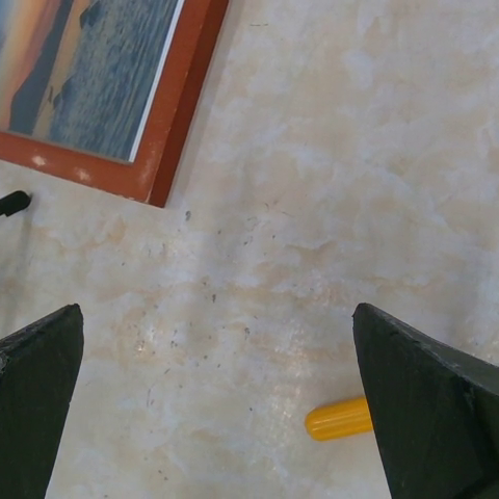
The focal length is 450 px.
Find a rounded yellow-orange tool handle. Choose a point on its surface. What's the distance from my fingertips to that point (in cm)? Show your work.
Where the fingertips would meet: pixel (218, 314), depth ≈ 14.9 cm
Rounded yellow-orange tool handle: pixel (338, 420), depth ≈ 23.1 cm
Forward = object depth − fingertip depth = 23.1 − 14.9 = 8.2 cm
Right of the fingertips ≈ 6.0 cm
Down from the fingertips ≈ 6.6 cm
Distance = √(forward² + right² + down²) = √(8.2² + 6.0² + 6.6²) = 12.1 cm
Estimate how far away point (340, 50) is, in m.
0.261
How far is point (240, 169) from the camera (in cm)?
28.0
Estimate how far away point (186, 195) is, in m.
0.295
